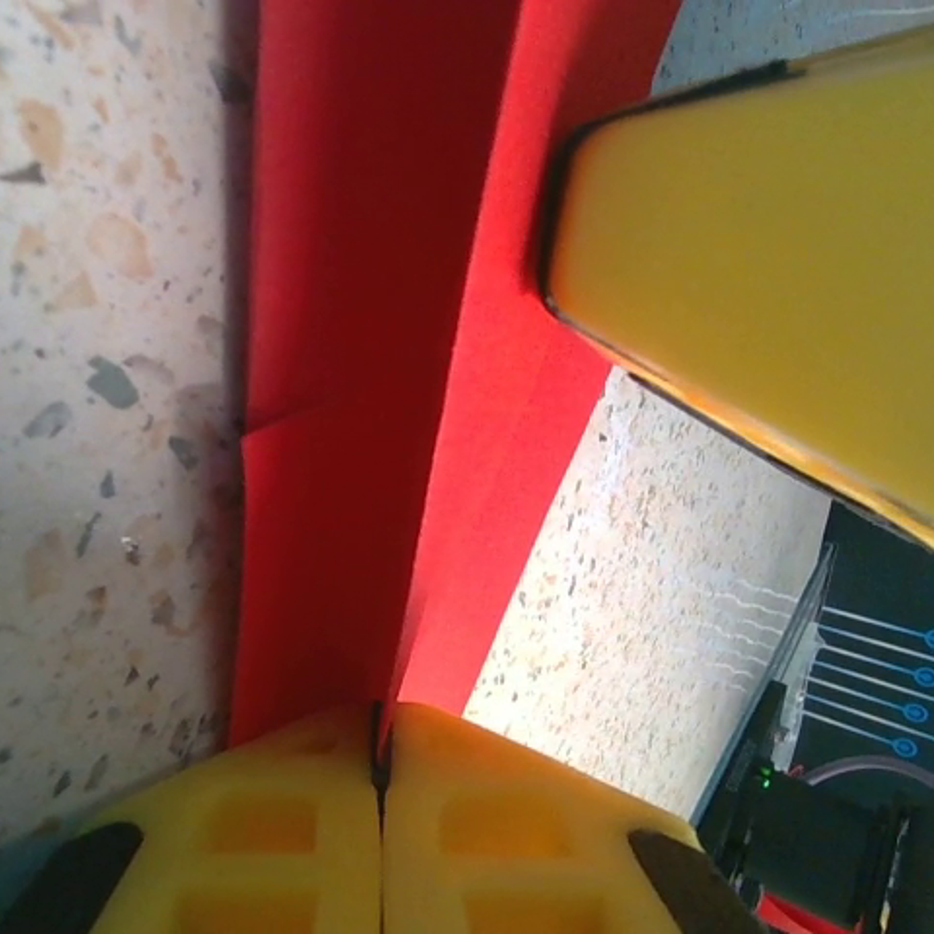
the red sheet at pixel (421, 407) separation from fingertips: 0.047 m
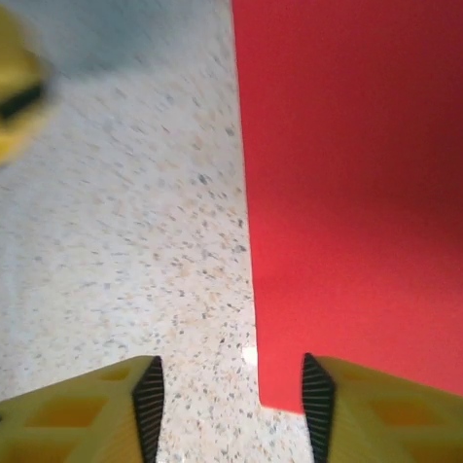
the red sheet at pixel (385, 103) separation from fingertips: 0.109 m
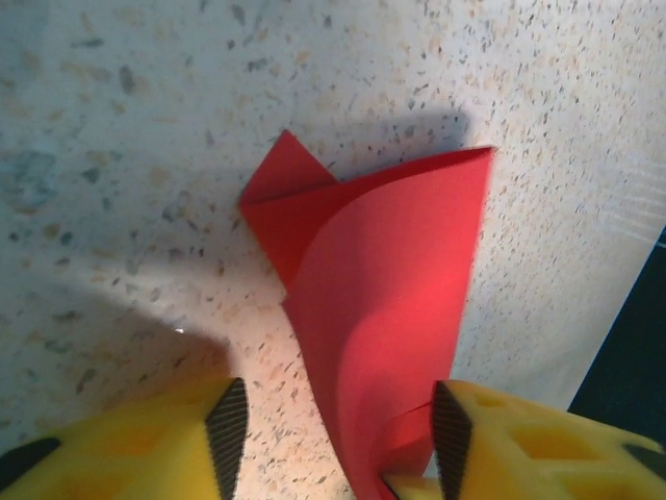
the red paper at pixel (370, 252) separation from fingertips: 0.036 m
